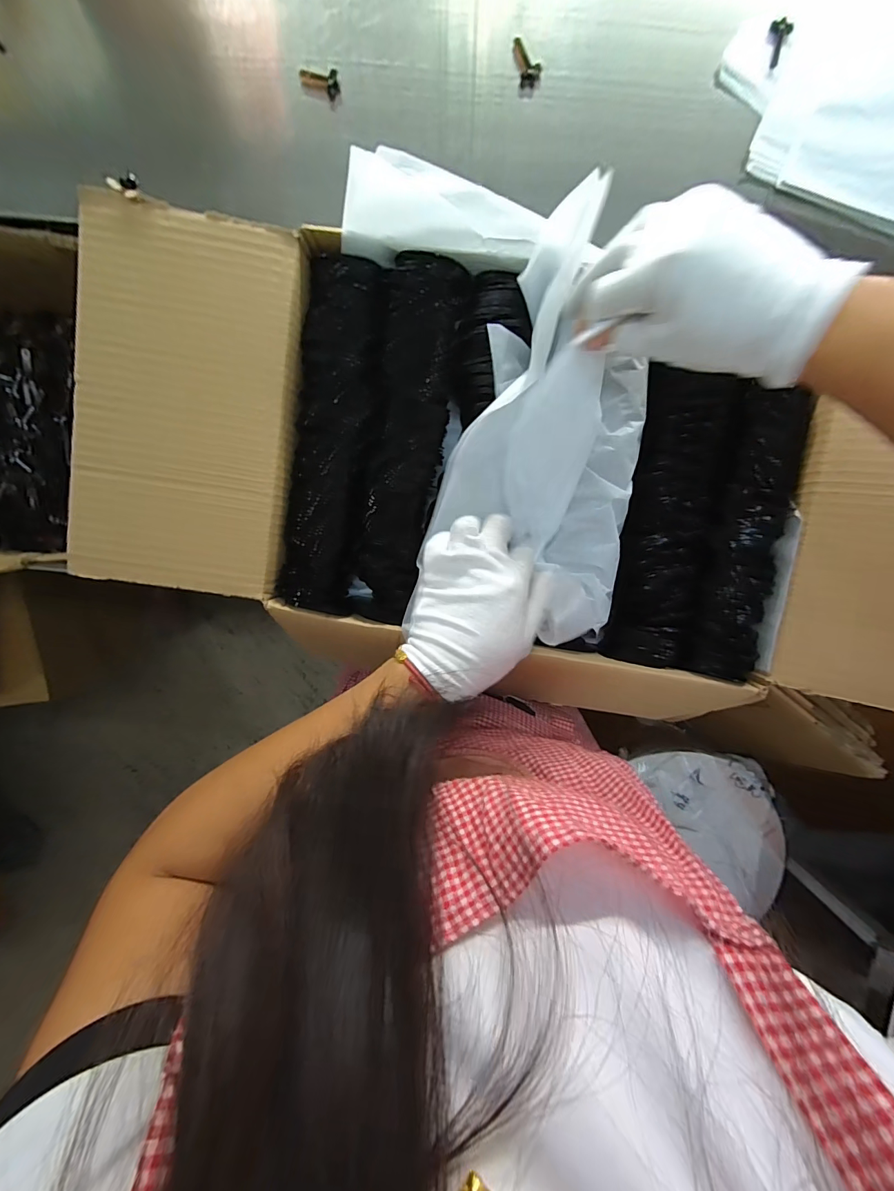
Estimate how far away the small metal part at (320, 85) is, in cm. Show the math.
Endpoints: (301, 86), (340, 86)
Actual span ≈ 3.0 cm
Span in pixels = 340 - 301 = 39 px
Focal length ≈ 410 px
Distance = focal length * actual span / span in pixels = 410 * 3.0 / 39 = 31.5 cm
